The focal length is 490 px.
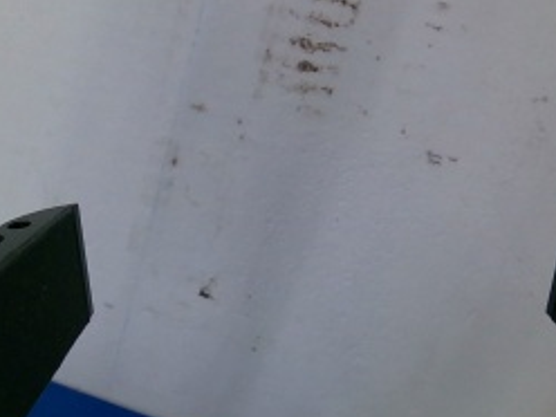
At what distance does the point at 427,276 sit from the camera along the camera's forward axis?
26.7 centimetres

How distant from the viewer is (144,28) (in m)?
0.255

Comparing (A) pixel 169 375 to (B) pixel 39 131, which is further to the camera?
(A) pixel 169 375

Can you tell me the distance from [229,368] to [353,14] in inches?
8.16

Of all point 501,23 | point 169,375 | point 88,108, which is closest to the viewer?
point 501,23

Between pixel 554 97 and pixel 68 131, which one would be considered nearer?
pixel 554 97

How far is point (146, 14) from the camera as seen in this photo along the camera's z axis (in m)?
0.254

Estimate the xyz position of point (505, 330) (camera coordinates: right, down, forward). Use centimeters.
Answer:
(12.6, 6.8, 26.9)

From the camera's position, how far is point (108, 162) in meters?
0.269

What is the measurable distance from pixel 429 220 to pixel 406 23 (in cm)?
10.2

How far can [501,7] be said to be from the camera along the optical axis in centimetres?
24.0

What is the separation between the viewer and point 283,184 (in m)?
0.264

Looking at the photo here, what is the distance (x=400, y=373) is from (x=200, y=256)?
13.2 cm

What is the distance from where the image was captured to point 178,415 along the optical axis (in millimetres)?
293

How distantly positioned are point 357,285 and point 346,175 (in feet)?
0.202

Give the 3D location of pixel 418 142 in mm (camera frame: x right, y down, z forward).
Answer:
(73, -35, 255)

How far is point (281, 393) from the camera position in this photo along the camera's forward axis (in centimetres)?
28.6

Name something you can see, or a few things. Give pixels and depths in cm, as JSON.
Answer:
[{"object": "stains", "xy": [317, 36], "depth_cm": 24.9}]
